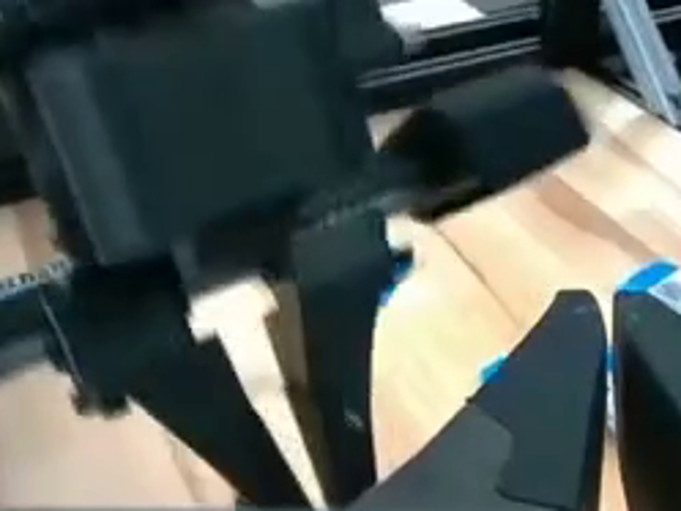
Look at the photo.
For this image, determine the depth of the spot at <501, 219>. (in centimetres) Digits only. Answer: 45.2
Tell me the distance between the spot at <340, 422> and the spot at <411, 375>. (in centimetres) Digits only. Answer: 15.7
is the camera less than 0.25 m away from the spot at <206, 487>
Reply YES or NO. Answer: NO
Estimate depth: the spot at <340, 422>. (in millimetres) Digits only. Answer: 210
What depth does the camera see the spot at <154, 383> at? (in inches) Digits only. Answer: 7.6
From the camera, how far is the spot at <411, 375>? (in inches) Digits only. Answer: 14.3
